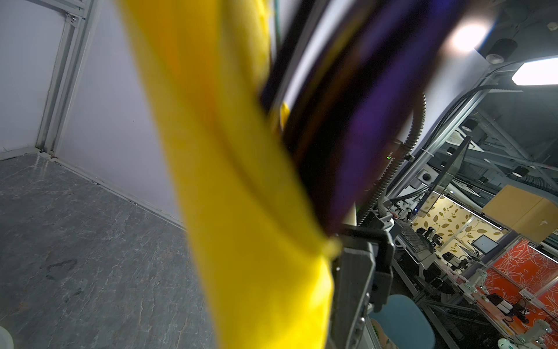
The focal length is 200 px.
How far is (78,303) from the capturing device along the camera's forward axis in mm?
366

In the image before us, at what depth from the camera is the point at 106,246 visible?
47.0 centimetres

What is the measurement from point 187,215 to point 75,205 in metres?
0.653

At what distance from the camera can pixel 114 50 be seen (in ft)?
1.762

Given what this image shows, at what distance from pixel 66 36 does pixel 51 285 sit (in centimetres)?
55.2

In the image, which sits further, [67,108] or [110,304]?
[67,108]

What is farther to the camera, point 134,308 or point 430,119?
point 430,119

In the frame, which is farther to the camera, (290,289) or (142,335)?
(142,335)

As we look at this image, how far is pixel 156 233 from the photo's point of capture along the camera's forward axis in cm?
57.5

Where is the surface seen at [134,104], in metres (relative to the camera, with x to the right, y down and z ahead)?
(-0.441, -0.187, 0.581)

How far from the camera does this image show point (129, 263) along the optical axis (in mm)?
470

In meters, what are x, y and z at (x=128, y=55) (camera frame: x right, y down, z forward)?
(-0.427, -0.301, 0.542)

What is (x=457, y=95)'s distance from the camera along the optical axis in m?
0.617

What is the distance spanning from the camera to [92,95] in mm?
568

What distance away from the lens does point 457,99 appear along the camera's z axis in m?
0.621

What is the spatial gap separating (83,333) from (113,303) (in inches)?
2.21
